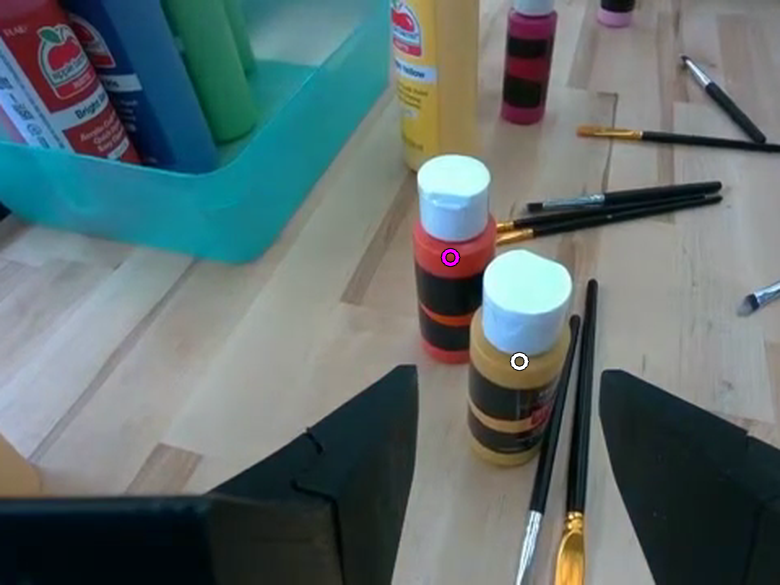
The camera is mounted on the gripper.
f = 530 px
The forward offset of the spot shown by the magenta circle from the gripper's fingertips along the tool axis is 0.104 metres.
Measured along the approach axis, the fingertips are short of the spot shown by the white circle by 0.061 metres.
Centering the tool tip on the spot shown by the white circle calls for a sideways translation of 0.008 metres to the right.
